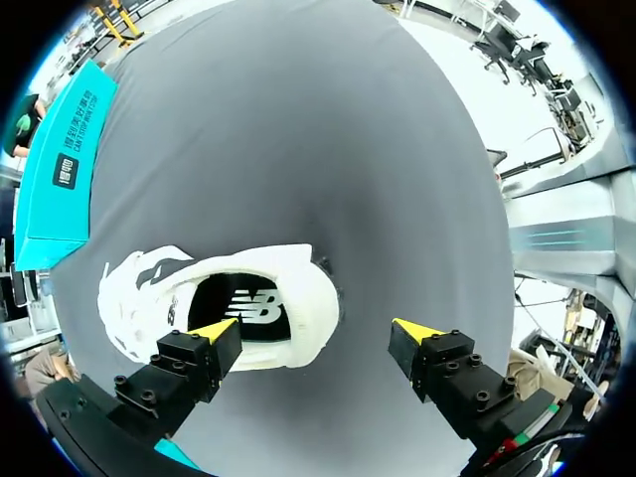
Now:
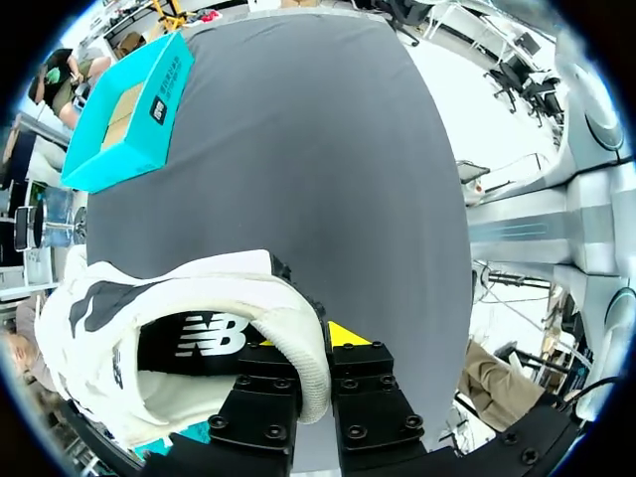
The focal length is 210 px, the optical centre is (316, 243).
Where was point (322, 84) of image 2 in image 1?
[266, 68]
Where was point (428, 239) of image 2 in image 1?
[463, 299]
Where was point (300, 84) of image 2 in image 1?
[233, 77]
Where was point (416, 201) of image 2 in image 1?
[446, 242]
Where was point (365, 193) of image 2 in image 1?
[357, 249]
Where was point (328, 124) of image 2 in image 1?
[277, 130]
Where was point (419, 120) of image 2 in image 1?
[431, 100]
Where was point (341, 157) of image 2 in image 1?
[305, 187]
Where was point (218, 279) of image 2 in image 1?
moved
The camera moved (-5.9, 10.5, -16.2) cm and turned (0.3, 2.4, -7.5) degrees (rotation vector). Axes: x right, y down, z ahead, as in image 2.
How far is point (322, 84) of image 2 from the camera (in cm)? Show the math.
In image 1: (266, 68)
Lens distortion: too large to triangulate
Depth by eye ≈ 37.3 cm
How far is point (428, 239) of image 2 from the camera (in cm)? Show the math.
In image 1: (463, 299)
Lens distortion: too large to triangulate
Depth by eye ≈ 38.6 cm
